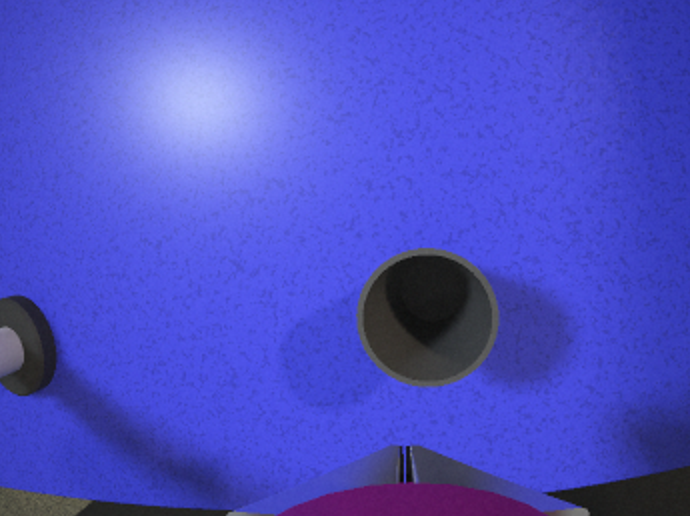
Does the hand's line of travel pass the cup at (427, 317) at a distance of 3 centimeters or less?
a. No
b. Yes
b.
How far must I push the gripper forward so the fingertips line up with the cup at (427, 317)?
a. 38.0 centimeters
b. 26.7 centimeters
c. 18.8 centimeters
c.
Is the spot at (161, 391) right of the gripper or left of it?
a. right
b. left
b.
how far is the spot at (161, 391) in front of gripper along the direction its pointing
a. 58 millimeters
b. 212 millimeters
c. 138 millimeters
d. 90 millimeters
b.
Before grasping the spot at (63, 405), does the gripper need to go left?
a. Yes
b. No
a.
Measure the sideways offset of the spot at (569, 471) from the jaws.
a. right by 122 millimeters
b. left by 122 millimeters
a.
